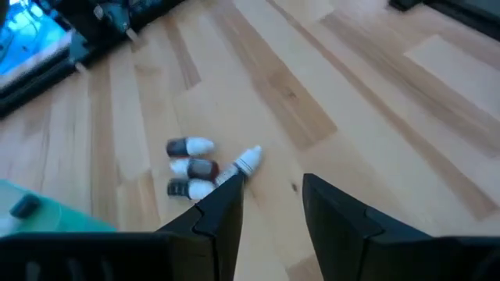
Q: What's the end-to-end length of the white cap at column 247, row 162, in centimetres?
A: Best guess, 2.5 centimetres.
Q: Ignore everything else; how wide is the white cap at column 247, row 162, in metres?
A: That'd be about 0.017 metres.
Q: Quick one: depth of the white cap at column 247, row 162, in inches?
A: 8.3 inches, roughly.
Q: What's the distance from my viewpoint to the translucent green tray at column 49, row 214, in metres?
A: The camera is 0.286 metres from the translucent green tray at column 49, row 214.
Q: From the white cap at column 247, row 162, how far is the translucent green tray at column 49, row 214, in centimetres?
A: 24.7 centimetres or so.
